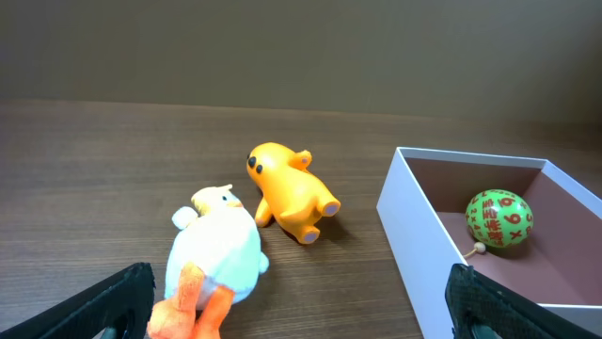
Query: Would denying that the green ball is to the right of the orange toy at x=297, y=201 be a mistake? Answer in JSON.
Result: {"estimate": "yes"}
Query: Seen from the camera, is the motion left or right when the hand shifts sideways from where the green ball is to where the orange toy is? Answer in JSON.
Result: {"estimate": "left"}
